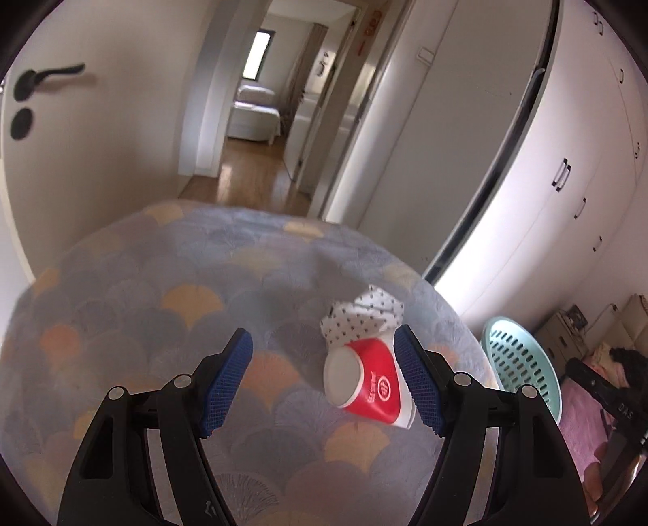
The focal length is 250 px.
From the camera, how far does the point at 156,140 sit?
669mm

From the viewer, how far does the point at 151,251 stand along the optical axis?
0.23 metres

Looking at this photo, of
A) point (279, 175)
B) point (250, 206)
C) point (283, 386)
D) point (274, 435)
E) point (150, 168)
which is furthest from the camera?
point (279, 175)

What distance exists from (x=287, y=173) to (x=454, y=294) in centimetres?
237.6

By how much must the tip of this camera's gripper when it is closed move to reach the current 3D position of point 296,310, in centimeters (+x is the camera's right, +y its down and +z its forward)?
(-2.6, 0.7, 11.2)

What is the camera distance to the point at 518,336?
40.7 centimetres

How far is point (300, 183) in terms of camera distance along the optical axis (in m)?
2.33

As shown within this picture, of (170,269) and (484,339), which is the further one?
(484,339)

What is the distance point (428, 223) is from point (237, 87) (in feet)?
6.70

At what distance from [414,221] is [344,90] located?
1.50m

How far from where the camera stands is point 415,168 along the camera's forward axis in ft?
2.85

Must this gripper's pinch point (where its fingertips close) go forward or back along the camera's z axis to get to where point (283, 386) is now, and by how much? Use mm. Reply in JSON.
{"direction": "forward", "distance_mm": 50}

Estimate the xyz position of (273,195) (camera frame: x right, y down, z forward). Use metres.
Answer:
(-0.445, -0.654, 2.155)

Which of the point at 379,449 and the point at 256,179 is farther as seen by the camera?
the point at 256,179

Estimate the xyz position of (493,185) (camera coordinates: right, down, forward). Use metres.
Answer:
(0.463, -0.226, 0.535)

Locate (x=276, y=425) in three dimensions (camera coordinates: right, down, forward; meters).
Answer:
(-0.034, 0.115, 0.154)

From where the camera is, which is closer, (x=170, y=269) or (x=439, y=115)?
(x=170, y=269)

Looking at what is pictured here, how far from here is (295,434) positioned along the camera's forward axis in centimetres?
15.3

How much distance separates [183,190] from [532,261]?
2381 mm

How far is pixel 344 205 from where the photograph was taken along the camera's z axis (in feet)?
3.86

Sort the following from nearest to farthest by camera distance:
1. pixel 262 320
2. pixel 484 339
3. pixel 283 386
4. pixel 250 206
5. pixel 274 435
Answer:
pixel 274 435, pixel 283 386, pixel 262 320, pixel 484 339, pixel 250 206

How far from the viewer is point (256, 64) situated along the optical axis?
139.68 inches

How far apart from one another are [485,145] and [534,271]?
792 millimetres

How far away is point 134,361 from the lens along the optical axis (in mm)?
144

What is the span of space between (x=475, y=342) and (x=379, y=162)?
965 mm

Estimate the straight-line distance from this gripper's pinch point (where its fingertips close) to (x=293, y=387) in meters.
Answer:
0.08

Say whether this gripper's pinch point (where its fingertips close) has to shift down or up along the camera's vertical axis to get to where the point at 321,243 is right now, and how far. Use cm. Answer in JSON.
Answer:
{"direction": "up", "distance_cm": 6.8}
